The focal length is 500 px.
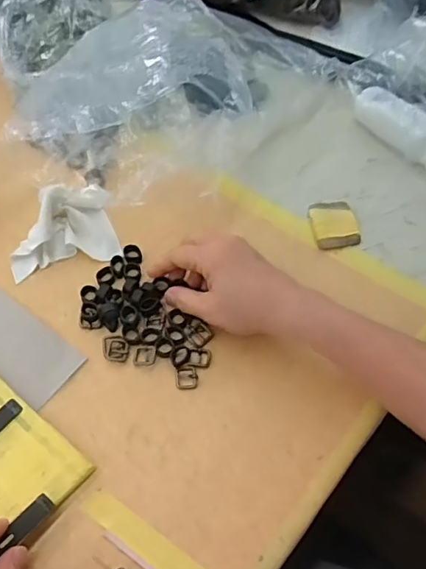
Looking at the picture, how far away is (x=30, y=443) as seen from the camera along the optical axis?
0.390 meters

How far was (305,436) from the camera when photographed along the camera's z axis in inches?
16.61

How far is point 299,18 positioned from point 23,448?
670 mm

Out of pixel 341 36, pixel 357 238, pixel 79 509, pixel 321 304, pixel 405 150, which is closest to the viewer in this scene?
pixel 79 509

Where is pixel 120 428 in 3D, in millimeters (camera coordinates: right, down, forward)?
(-82, 130, 416)

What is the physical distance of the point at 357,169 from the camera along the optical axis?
63.0 cm

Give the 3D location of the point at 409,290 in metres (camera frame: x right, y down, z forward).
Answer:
(0.188, 0.014, 0.514)

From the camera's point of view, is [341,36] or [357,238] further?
[341,36]

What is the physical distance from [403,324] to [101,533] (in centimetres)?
35.1

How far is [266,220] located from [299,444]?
0.819 ft

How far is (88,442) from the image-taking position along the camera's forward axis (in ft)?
1.321

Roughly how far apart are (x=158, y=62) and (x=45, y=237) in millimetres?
215

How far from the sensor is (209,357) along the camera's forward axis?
46.3 centimetres

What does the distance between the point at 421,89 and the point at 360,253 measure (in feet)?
0.778

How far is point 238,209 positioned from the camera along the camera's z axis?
0.570m

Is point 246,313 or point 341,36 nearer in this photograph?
point 246,313

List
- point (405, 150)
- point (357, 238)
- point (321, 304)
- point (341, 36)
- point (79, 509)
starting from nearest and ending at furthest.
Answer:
point (79, 509) → point (321, 304) → point (357, 238) → point (405, 150) → point (341, 36)

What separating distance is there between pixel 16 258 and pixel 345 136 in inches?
16.19

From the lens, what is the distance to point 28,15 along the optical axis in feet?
2.063

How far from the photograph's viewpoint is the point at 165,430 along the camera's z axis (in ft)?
1.376

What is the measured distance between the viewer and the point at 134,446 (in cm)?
40.8

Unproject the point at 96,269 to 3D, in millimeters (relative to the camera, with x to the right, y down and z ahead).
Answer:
(-119, -9, 505)
